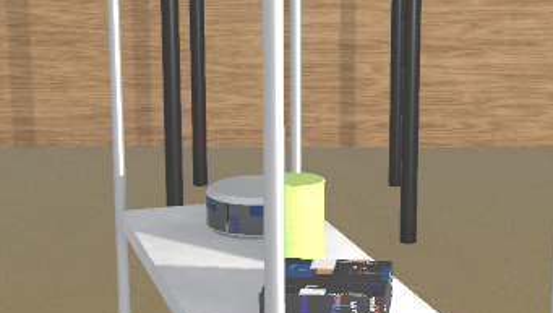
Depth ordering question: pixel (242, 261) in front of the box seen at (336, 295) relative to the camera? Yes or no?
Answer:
No.
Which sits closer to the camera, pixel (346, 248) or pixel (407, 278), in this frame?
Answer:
Pixel (346, 248).
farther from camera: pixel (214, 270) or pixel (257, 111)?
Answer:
Pixel (257, 111).
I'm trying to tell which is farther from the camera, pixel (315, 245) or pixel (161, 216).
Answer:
Pixel (161, 216).
